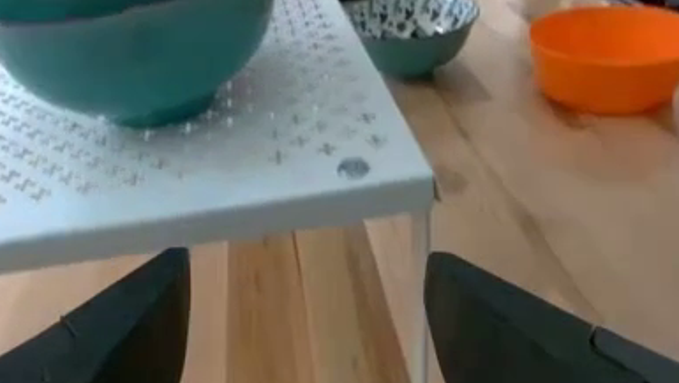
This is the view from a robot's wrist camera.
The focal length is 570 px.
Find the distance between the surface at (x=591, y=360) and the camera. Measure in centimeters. 7.0 cm
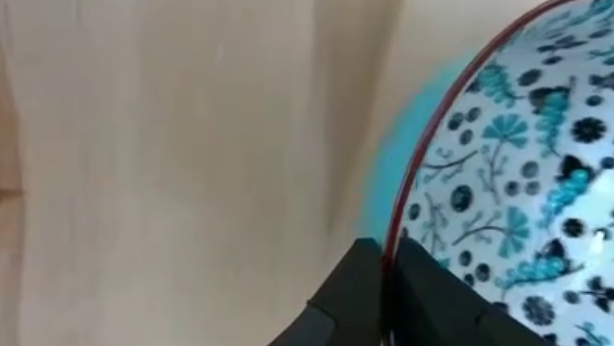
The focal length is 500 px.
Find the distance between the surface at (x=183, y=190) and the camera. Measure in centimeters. 15.7 cm
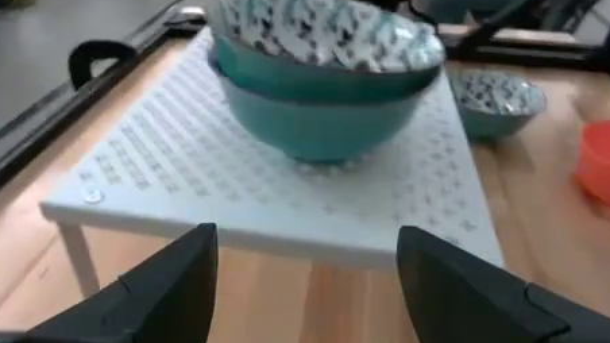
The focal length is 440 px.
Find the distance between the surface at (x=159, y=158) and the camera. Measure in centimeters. 23.9 cm
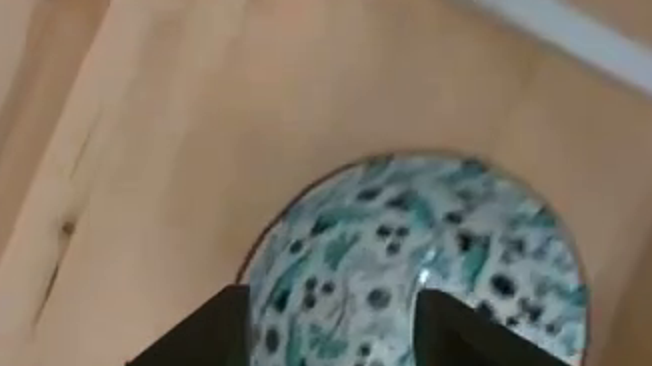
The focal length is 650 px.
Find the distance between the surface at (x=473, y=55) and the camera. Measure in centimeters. 25.7 cm
